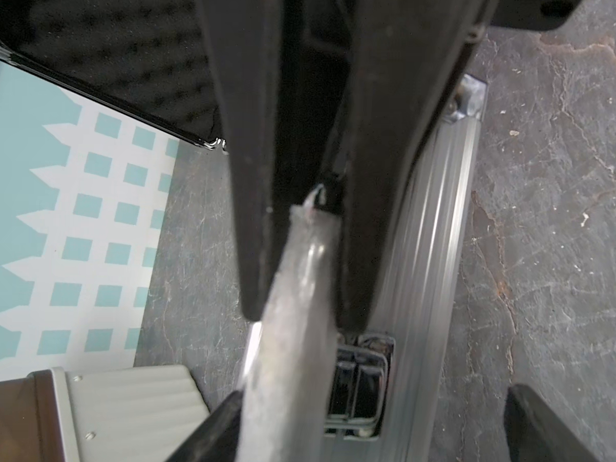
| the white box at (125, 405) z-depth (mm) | 377 |
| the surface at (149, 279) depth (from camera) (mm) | 637 |
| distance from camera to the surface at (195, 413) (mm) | 401 |
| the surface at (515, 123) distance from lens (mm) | 219 |
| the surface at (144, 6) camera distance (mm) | 360 |
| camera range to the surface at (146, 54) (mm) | 372 |
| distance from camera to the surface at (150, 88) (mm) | 381 |
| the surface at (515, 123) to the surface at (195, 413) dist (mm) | 404 |
